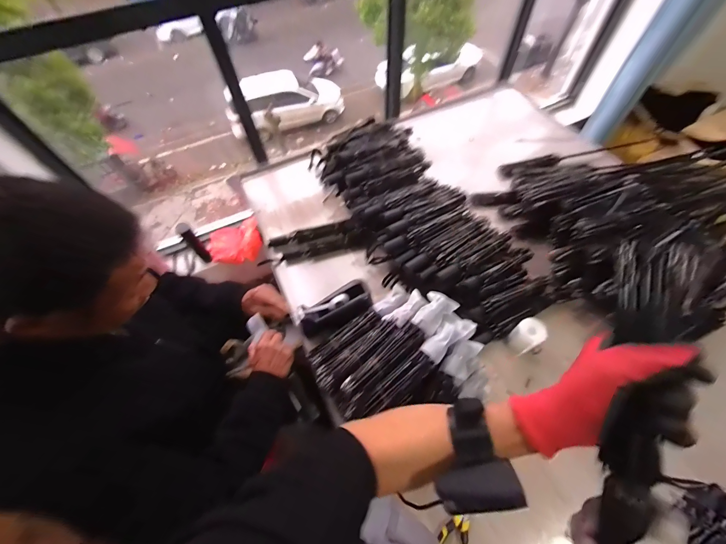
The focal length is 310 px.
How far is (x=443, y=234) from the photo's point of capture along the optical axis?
2.741 feet

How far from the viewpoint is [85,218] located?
37.1 cm

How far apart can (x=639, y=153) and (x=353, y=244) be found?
193.9 centimetres

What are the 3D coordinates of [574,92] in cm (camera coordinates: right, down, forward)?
(125.5, -106.6, 184.2)

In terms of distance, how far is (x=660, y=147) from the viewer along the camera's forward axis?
1.70 m

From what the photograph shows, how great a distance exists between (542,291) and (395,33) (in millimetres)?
1066

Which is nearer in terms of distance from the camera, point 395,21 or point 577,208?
point 577,208

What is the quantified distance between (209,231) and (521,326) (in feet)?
4.65

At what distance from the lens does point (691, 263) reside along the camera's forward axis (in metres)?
0.70

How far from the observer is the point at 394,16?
1.12 metres

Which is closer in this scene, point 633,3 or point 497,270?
point 497,270

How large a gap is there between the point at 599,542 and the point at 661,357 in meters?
0.17

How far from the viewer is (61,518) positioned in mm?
500

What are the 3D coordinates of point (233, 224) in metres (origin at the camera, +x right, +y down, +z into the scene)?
(-0.640, -0.233, 1.529)

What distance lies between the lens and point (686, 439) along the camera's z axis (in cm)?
23.2

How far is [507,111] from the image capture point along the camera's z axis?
1378 mm

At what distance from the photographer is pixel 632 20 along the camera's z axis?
154.7 cm

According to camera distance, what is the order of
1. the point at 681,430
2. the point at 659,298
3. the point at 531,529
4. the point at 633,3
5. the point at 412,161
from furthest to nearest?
the point at 633,3, the point at 412,161, the point at 659,298, the point at 531,529, the point at 681,430

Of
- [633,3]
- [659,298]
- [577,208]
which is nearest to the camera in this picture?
[659,298]

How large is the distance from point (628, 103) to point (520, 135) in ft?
2.30

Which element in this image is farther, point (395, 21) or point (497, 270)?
point (395, 21)

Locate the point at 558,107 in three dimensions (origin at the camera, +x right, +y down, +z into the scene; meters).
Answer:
(1.209, -1.021, 1.922)

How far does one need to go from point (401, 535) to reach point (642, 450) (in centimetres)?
29.2
